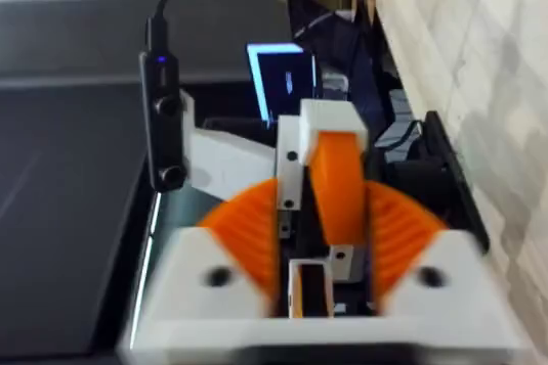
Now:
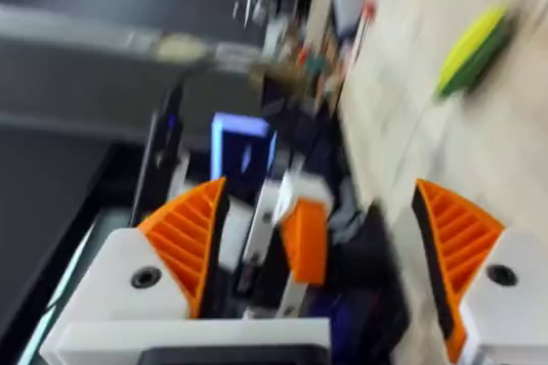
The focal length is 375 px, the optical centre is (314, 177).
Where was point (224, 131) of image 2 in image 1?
[261, 61]
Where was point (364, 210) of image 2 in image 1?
[420, 120]
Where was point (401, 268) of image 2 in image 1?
[472, 183]
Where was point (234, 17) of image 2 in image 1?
out of view
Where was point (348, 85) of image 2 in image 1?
out of view
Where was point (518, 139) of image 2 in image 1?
out of view
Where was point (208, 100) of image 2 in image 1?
[240, 31]
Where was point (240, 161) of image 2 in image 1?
[282, 89]
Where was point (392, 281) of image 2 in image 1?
[463, 201]
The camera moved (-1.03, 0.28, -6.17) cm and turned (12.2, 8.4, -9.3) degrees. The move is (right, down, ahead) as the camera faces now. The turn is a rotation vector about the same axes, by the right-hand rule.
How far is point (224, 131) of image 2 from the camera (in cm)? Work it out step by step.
In image 1: (261, 61)
Lens distortion: small
Without the rotation = (261, 61) rotated by (-12.2, -8.4, 9.3) degrees = (220, 131)
Parallax in x = 220 - 224 = -4 px, too small to triangulate
Depth: about 208.9 cm
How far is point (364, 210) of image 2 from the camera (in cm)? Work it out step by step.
In image 1: (420, 120)
Lens distortion: small
Without the rotation = (420, 120) rotated by (-12.2, -8.4, 9.3) degrees = (363, 213)
Parallax in y = 213 - 210 = 3 px, too small to triangulate
Depth: about 64.9 cm
